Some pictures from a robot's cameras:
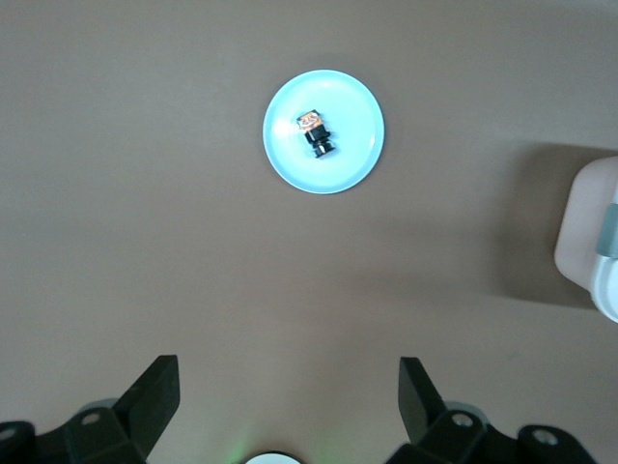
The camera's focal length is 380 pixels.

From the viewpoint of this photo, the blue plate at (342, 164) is 0.596 m away.
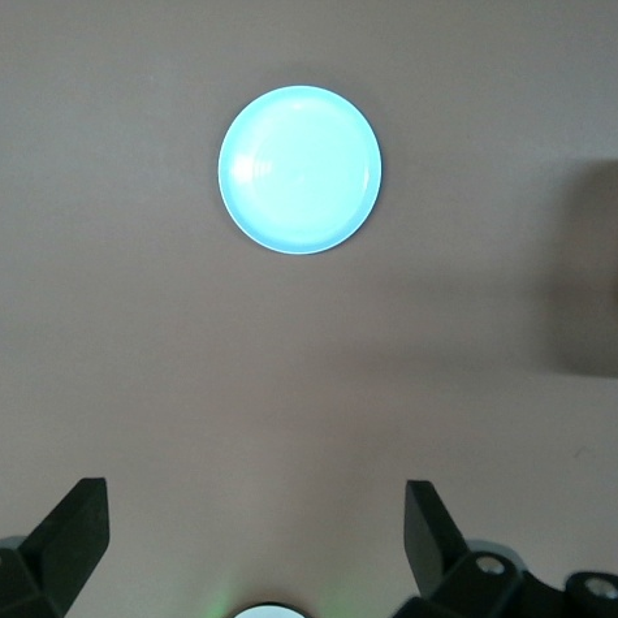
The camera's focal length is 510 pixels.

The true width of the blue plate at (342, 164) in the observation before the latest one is 0.188 m.
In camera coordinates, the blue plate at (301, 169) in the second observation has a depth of 0.583 m.
